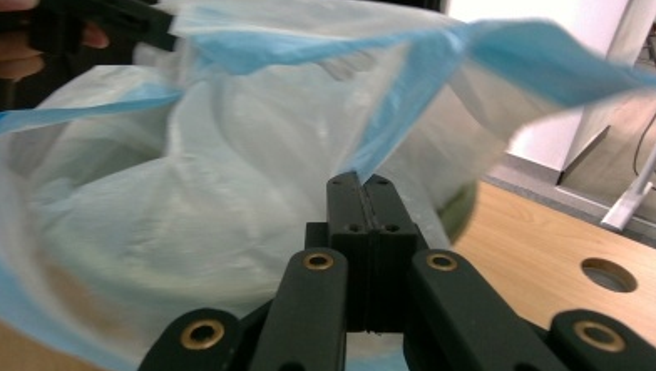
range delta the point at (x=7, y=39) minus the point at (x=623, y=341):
0.16 m.
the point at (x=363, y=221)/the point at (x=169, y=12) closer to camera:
The point at (x=363, y=221).
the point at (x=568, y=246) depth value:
0.42 m.
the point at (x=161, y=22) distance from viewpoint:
0.22 m.
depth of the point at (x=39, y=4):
0.20 m.
